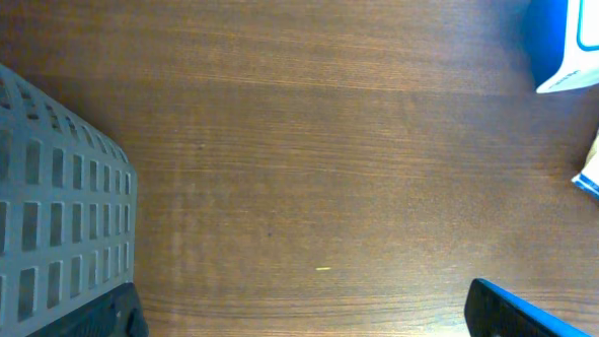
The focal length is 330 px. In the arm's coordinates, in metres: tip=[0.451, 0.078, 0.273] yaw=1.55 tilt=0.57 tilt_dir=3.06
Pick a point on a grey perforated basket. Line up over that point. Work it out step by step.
Grey perforated basket: pixel (58, 174)
Going straight down, the gripper lands at: (294, 240)
Offset right in the image ≈ -0.148 m
Offset up in the image ≈ 0.049 m
Image right, in the arm's axes = (cos(yaw), sin(yaw)) = (cos(1.55), sin(1.55)) = (0.021, 1.000)
Image up, in the arm's axes = (-sin(yaw), cos(yaw)) = (-1.000, 0.021)
Move = offset right × image right + offset up × image up = -0.148 × (0.021, 1.000) + 0.049 × (-1.000, 0.021) = (-0.052, -0.147) m
Goal = tip + move = (0.451, 0.078) + (-0.052, -0.147) = (0.399, -0.069) m
Distance to move = √((-0.052)² + (-0.147)²) = 0.156 m
Lined up before moving (within 0.02 m)? 0.156 ≥ 0.02, so no
